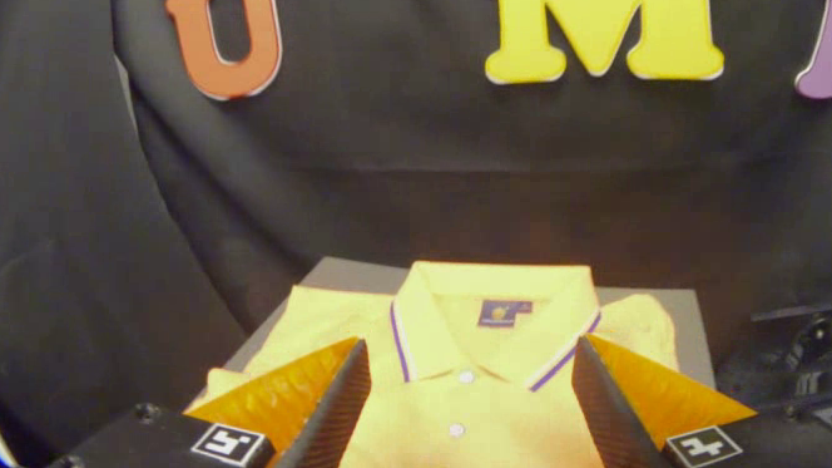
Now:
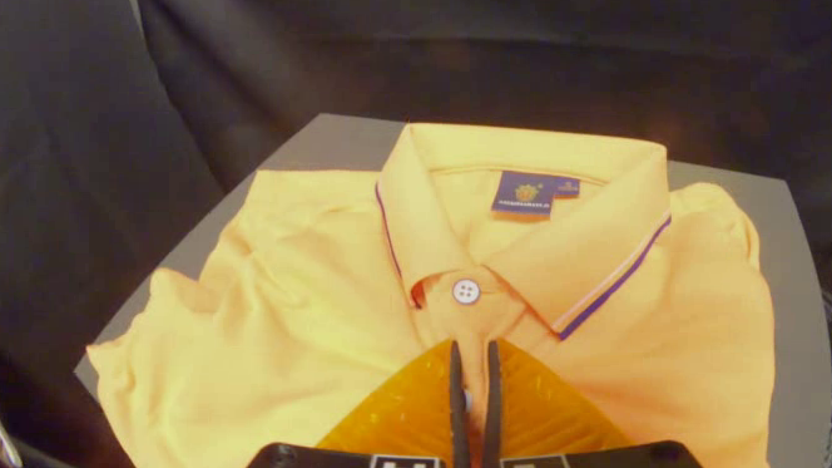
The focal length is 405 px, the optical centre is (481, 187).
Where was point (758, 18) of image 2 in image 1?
[694, 126]
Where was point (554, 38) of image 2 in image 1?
[513, 166]
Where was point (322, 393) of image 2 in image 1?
[368, 461]
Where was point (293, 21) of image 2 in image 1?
[283, 149]
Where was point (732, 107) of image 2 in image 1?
[676, 207]
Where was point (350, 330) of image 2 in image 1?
[381, 423]
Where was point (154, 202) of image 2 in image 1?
[158, 302]
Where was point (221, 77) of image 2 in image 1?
[216, 191]
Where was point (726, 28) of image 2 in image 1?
[664, 140]
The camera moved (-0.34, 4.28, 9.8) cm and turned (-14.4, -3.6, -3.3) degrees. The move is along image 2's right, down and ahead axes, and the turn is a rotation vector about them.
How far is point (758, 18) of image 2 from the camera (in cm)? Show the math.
Match in image 1: (694, 126)
Lens distortion: too large to triangulate
Depth ≈ 41.9 cm
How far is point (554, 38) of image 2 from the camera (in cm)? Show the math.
Match in image 1: (513, 166)
Lens distortion: too large to triangulate
Depth ≈ 52.3 cm
